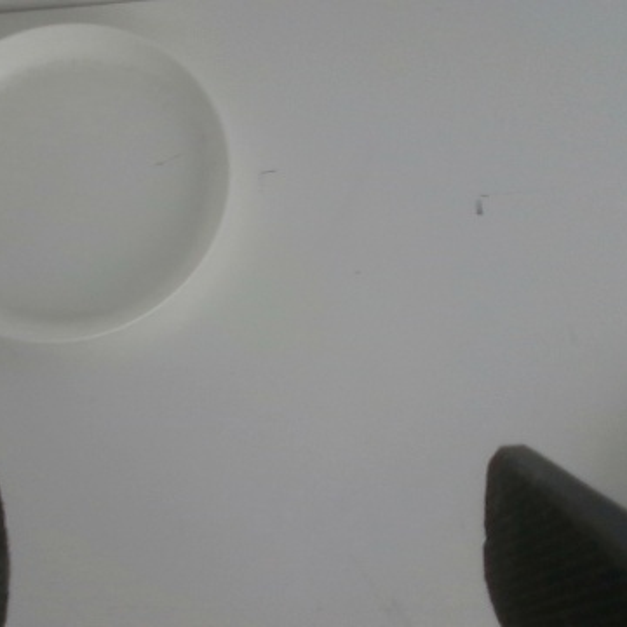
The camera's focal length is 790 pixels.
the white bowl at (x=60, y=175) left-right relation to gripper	left
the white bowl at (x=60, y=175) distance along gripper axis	14 inches
